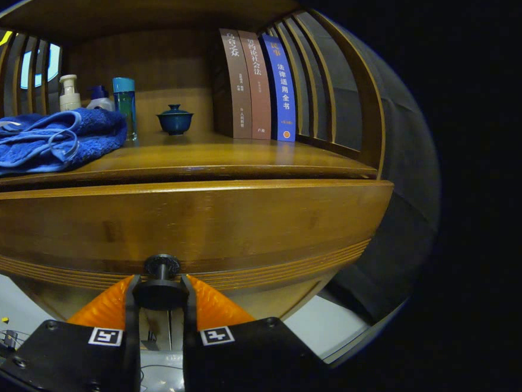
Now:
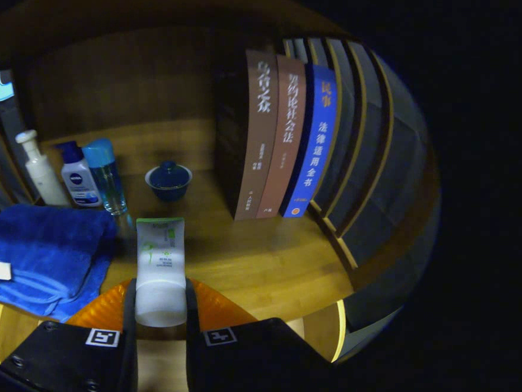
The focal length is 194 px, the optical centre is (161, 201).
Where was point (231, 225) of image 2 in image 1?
[231, 141]
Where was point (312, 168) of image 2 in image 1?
[285, 94]
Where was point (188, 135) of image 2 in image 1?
[191, 100]
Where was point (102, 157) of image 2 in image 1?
[126, 85]
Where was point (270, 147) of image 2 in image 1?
[246, 76]
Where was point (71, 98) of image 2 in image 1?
[102, 71]
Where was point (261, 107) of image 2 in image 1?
[233, 54]
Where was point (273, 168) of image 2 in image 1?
[253, 92]
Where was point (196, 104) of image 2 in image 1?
[196, 78]
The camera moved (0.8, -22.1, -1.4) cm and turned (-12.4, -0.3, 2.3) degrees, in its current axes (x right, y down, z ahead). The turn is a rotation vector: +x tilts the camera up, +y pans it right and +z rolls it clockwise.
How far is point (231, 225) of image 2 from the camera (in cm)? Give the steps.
Match in image 1: (231, 141)
Lens distortion: too large to triangulate
Depth ~ 27.4 cm
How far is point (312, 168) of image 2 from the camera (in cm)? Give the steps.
Match in image 1: (285, 94)
Lens distortion: too large to triangulate
Depth ~ 19.7 cm
